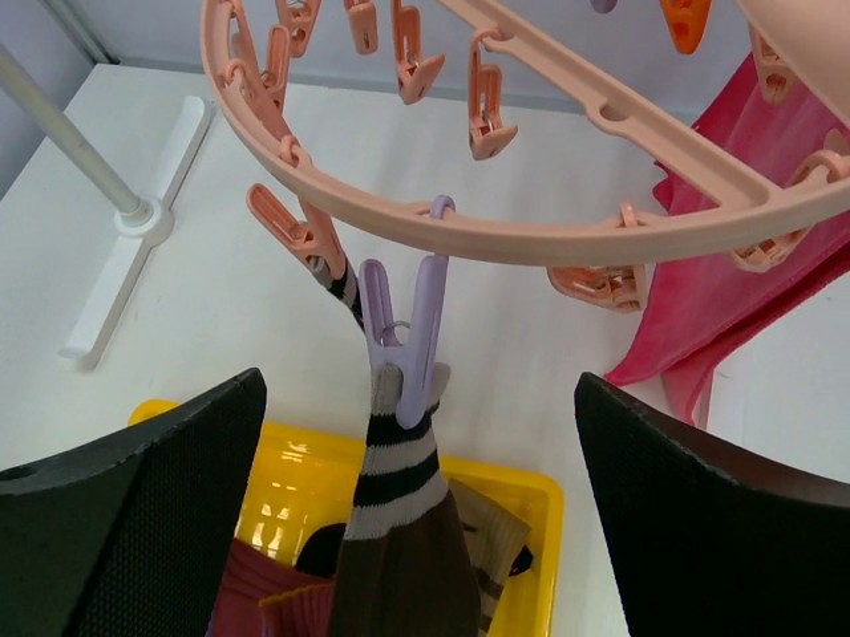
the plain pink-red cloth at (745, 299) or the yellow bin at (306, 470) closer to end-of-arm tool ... the plain pink-red cloth
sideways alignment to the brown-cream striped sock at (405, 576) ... left by 0.2in
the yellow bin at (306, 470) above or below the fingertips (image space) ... below
